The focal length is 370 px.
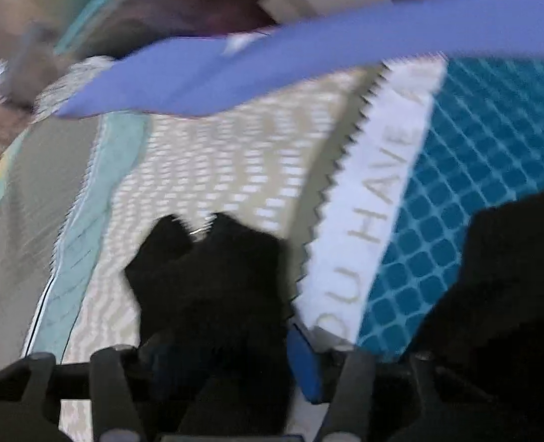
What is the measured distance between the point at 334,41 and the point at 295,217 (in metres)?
0.150

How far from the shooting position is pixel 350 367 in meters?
0.084

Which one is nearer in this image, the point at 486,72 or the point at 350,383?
the point at 350,383

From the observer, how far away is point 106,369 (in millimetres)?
76

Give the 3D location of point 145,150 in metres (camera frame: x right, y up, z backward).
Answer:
(-0.132, 0.076, -0.379)

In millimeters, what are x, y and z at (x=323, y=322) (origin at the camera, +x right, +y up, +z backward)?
(23, -43, -158)

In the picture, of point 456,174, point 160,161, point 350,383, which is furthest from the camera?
point 160,161

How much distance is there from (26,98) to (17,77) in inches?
6.70

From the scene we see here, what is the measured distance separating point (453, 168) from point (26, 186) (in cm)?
53.2

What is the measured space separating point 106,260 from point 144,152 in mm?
120

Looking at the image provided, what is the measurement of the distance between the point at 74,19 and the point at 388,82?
0.490 meters

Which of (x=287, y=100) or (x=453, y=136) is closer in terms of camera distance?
(x=453, y=136)

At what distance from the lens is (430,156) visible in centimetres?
16.2

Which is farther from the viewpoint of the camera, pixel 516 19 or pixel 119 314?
pixel 119 314

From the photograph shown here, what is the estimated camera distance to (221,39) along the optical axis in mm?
385

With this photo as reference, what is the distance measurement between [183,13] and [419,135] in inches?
14.03

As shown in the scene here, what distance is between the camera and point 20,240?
17.35 inches

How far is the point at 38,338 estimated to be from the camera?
1.283ft

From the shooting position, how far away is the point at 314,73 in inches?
9.90

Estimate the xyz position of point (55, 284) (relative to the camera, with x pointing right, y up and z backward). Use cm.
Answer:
(-26.6, -7.5, -40.6)

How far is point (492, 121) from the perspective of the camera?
14.8 centimetres

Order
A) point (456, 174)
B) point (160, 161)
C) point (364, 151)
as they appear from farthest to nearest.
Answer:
point (160, 161)
point (364, 151)
point (456, 174)

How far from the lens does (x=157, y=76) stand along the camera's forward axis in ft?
1.338
